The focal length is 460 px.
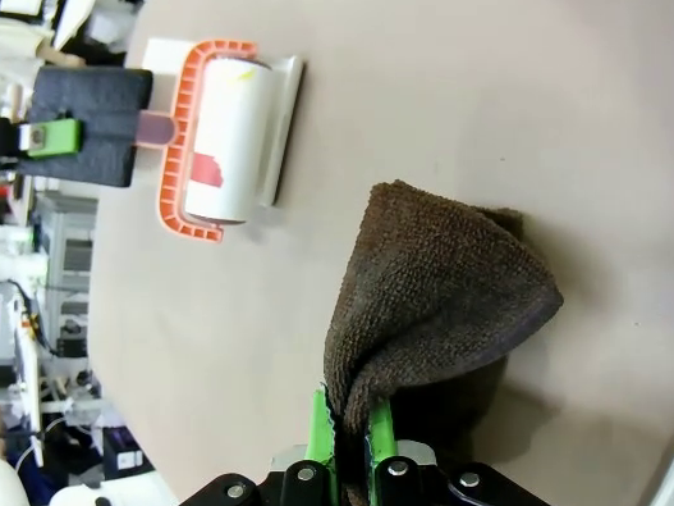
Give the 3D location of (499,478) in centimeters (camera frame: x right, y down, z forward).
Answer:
(3.7, 5.0, 9.2)

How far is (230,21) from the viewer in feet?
1.304

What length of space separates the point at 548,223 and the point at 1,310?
287.6 cm

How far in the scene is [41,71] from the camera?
0.276 m

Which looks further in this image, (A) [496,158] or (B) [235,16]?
(B) [235,16]

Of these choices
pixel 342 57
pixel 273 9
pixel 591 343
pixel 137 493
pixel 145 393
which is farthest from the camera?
pixel 137 493

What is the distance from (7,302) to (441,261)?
281.2 cm

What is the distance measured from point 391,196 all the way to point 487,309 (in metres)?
0.046

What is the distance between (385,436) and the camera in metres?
0.115

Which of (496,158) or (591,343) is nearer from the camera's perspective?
(591,343)

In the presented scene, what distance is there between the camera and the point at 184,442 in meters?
0.414

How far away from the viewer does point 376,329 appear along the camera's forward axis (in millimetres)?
135

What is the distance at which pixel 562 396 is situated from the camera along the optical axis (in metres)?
0.173

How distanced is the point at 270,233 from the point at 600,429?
24.2 cm

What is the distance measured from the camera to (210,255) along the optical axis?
0.386 meters

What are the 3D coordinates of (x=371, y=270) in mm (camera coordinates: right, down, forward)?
(10, 5, 140)

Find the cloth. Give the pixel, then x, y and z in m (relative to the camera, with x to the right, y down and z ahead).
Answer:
(438, 305), at (0.030, 0.015, 0.136)

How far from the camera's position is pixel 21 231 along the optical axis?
1.839 meters
